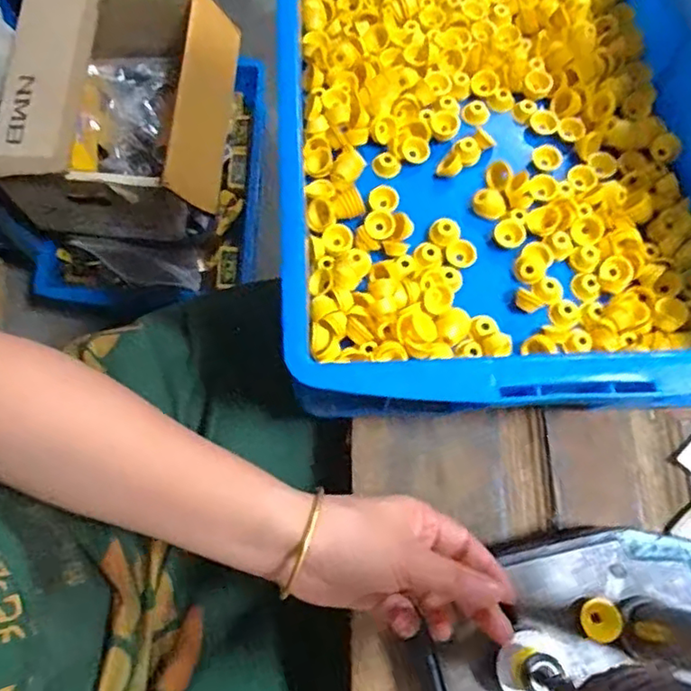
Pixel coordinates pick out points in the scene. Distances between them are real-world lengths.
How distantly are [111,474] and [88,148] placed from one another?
69.2 cm

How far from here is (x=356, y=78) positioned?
561 mm

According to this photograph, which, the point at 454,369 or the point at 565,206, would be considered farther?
the point at 565,206

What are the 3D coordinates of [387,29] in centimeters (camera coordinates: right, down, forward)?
(3.8, -29.1, 56.6)

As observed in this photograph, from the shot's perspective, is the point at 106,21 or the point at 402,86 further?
the point at 106,21

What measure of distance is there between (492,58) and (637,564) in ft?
1.42

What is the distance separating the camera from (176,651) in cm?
41.0

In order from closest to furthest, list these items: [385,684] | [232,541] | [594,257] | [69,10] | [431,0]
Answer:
[232,541] < [385,684] < [594,257] < [431,0] < [69,10]

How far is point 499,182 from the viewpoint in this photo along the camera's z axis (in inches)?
21.10

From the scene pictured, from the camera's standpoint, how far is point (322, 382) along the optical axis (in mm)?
379

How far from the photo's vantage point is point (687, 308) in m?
0.49

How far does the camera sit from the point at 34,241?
0.96m

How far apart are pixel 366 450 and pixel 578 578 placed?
16.5 cm

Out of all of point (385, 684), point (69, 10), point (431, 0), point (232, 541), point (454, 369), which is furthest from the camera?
point (69, 10)

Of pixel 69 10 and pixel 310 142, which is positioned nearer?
pixel 310 142

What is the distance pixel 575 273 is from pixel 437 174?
0.14 m

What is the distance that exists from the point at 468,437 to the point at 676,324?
0.18 metres

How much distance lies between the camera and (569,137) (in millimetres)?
555

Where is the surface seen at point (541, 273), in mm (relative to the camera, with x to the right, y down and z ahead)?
(158, -58, 510)

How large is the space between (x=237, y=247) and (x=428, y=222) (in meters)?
0.58

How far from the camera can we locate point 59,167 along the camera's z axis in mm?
744

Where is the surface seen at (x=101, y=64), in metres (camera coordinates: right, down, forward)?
(-0.361, -0.416, 0.890)

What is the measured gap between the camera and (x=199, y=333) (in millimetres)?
527
